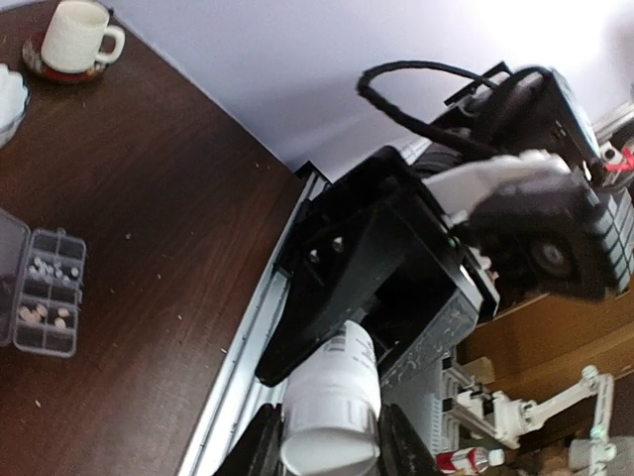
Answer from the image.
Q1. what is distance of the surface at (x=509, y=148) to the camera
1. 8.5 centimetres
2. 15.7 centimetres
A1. 2

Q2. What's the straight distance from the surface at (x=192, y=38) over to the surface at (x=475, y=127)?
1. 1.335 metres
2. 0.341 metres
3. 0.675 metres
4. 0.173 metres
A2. 3

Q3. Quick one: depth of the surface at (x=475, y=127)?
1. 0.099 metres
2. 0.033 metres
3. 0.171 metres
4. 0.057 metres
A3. 3

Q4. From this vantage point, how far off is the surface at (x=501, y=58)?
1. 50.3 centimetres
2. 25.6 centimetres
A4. 1

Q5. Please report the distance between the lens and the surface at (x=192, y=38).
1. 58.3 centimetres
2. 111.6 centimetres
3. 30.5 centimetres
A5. 1

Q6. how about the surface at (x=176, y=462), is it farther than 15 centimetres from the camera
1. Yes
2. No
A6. 1

